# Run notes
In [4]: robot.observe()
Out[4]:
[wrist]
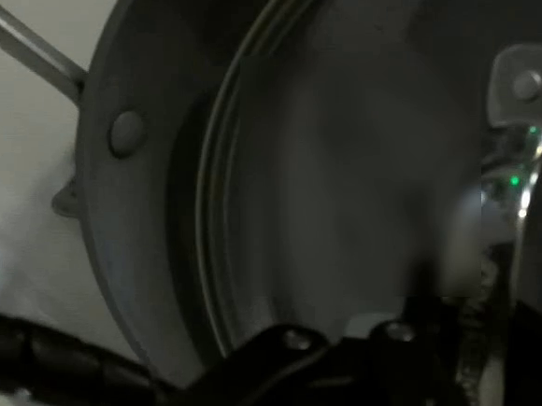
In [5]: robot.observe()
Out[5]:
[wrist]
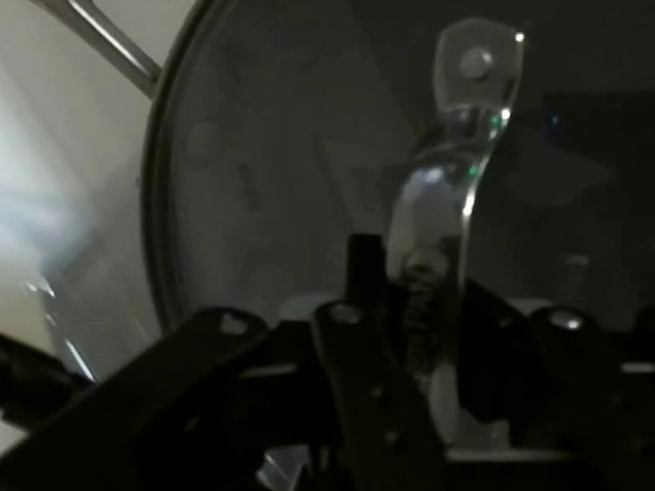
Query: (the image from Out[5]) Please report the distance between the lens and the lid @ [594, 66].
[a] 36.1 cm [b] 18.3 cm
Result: b
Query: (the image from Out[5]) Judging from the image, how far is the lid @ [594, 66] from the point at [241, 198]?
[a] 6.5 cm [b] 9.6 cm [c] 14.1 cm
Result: b
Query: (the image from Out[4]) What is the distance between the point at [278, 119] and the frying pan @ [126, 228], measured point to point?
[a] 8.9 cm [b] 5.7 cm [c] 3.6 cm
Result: b
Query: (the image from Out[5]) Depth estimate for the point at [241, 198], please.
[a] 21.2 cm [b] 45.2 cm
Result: a
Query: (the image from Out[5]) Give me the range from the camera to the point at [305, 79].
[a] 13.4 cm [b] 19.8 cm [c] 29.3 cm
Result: b
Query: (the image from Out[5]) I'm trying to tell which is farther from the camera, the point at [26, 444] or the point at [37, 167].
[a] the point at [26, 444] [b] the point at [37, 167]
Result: b
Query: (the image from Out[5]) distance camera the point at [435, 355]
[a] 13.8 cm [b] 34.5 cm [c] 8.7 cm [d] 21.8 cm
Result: a
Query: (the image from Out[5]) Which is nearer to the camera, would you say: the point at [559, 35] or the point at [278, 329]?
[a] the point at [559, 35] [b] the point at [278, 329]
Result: b
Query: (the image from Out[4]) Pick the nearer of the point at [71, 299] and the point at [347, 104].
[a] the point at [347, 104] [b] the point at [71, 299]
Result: a
